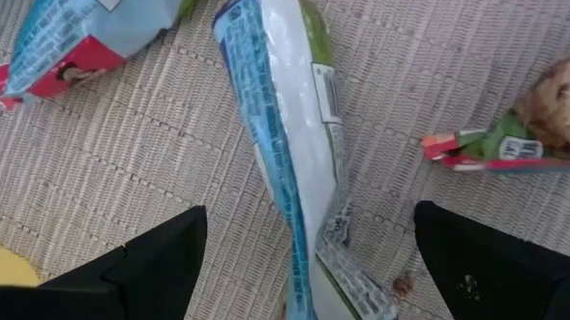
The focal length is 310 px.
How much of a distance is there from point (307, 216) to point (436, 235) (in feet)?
0.13

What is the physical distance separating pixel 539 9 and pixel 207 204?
13.7 centimetres

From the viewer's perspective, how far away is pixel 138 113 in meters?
0.13

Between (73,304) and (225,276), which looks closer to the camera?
(73,304)

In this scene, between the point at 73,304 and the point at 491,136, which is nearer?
the point at 73,304

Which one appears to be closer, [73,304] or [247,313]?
[73,304]

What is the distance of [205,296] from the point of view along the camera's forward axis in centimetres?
12.5

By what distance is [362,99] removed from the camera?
0.12 m

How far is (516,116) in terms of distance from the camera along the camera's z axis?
0.292ft

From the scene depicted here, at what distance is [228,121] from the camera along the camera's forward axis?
122 mm

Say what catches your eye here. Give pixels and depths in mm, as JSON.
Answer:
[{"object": "blue bar", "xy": [279, 128], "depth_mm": 92}]

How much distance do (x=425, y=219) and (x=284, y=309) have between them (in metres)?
0.06

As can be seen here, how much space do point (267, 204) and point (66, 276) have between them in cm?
7.1

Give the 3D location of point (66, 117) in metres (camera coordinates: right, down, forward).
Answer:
(-0.095, -0.018, 0.132)

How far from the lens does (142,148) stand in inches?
5.04

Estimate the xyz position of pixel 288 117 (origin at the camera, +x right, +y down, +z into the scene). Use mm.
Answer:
(1, -12, 90)

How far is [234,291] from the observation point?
0.12 m

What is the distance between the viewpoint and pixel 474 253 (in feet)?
0.26
